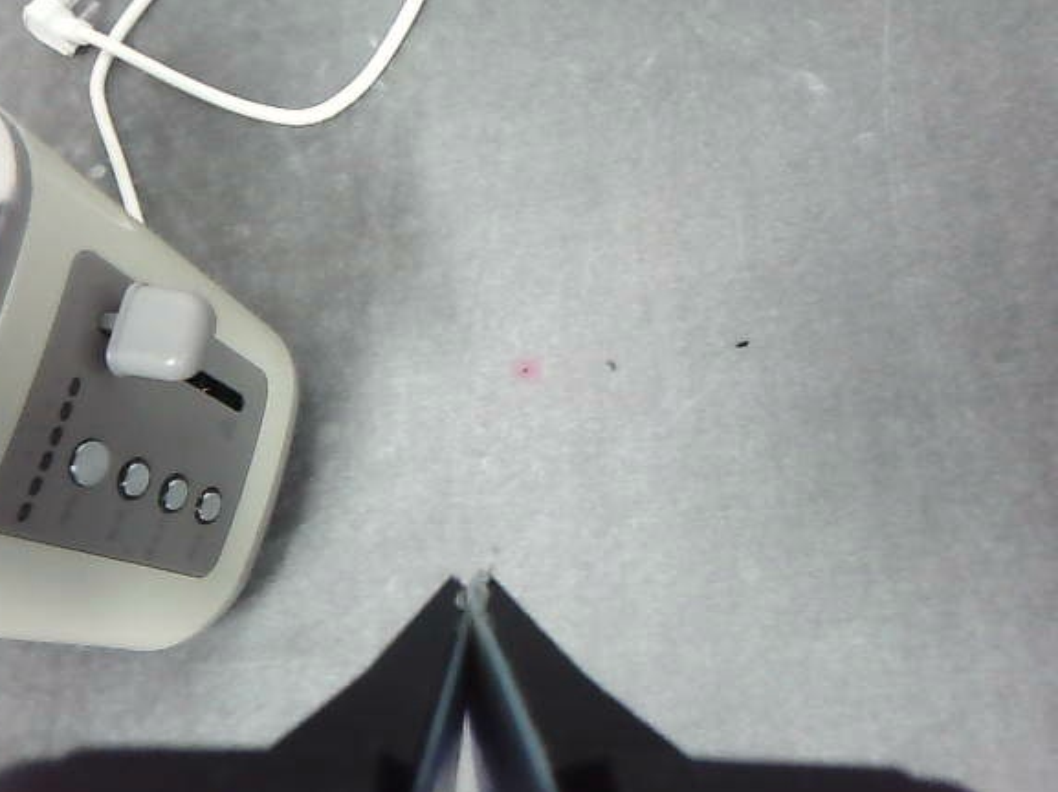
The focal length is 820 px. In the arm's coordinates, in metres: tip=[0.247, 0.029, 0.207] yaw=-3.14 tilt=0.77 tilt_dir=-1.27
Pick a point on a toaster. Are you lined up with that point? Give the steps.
Toaster: pixel (90, 409)
Where the gripper would land if it went straight down: (623, 681)
Gap right in the picture ~ -0.136 m
Gap up in the picture ~ 0.068 m
Picture right, in the arm's axes = (cos(yaw), sin(yaw)) = (cos(-3.14), sin(-3.14)) = (-1.000, -0.002)
Picture up, in the arm's axes = (-sin(yaw), cos(yaw)) = (0.002, -1.000)
Move = gap right * picture right + gap up * picture up = -0.136 * (-1.000, -0.002) + 0.068 * (0.002, -1.000) = (0.136, -0.068) m
Target = tip + move = (0.247, 0.029) + (0.136, -0.068) = (0.383, -0.039) m
Length of the move = sqrt(0.136**2 + (-0.068)**2) = 0.152 m
Lined up (within 0.02 m)? 0.152 >= 0.02, so no
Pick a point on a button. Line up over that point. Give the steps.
Button: pixel (90, 459)
Where the gripper would land if it went straight down: (623, 681)
Gap right in the picture ~ -0.139 m
Gap up in the picture ~ 0.055 m
Picture right, in the arm's axes = (cos(yaw), sin(yaw)) = (cos(-3.14), sin(-3.14)) = (-1.000, -0.002)
Picture up, in the arm's axes = (-sin(yaw), cos(yaw)) = (0.002, -1.000)
Move = gap right * picture right + gap up * picture up = -0.139 * (-1.000, -0.002) + 0.055 * (0.002, -1.000) = (0.139, -0.055) m
Target = tip + move = (0.247, 0.029) + (0.139, -0.055) = (0.386, -0.026) m
Length of the move = sqrt(0.139**2 + (-0.055)**2) = 0.149 m
Already lined up (within 0.02 m)? 0.149 >= 0.02, so no
